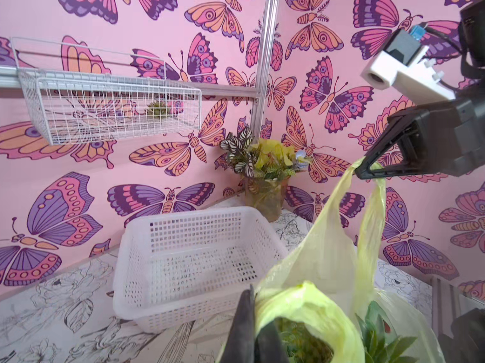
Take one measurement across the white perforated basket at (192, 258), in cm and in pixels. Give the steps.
Physical size ≈ 24.6 cm
Opposite edges: (192, 211), (204, 316)
Size in pixels = √((204 − 192)² + (316 − 211)²) = 106 px
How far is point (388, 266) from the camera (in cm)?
66.1
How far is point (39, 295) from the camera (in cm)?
44.0
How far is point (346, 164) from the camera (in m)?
0.73
